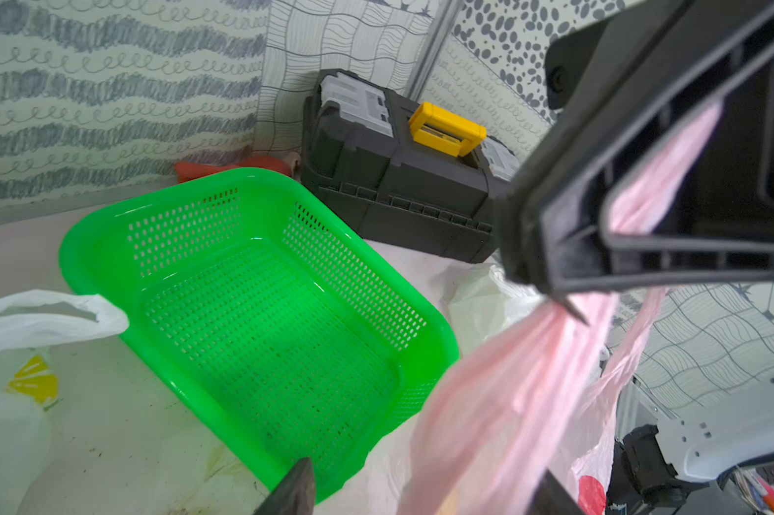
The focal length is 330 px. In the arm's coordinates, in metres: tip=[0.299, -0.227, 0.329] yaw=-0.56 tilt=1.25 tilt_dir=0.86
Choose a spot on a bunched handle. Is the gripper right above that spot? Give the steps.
Bunched handle: pixel (530, 369)
Going straight down, the gripper lands at: (418, 475)
Offset right in the picture ≈ 0.002 m
Offset up in the picture ≈ 0.007 m
Picture right, in the arm's axes = (cos(yaw), sin(yaw)) = (cos(-0.56), sin(-0.56)) = (0.847, -0.531)
Picture up, in the arm's axes = (-sin(yaw), cos(yaw)) = (0.531, 0.847)
Move = offset right × picture right + offset up × picture up = 0.002 × (0.847, -0.531) + 0.007 × (0.531, 0.847) = (0.005, 0.005) m
New position = tip + move = (0.299, -0.227) + (0.005, 0.005) = (0.304, -0.222) m
Distance to move = √(0.005² + 0.005²) = 0.007 m
Lined up (within 0.02 m)? 0.007 < 0.02, so yes
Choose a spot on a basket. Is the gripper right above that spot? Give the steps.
Basket: pixel (171, 194)
Going straight down, the gripper lands at: (418, 475)
Offset right in the picture ≈ -0.204 m
Offset up in the picture ≈ 0.289 m
Picture right, in the arm's axes = (cos(yaw), sin(yaw)) = (cos(-0.56), sin(-0.56)) = (0.847, -0.531)
Picture up, in the arm's axes = (-sin(yaw), cos(yaw)) = (0.531, 0.847)
Move = offset right × picture right + offset up × picture up = -0.204 × (0.847, -0.531) + 0.289 × (0.531, 0.847) = (-0.019, 0.353) m
New position = tip + move = (0.299, -0.227) + (-0.019, 0.353) = (0.280, 0.126) m
Distance to move = √((-0.019)² + 0.353²) = 0.354 m
Lined up (within 0.02 m)? 0.354 ≥ 0.02, so no
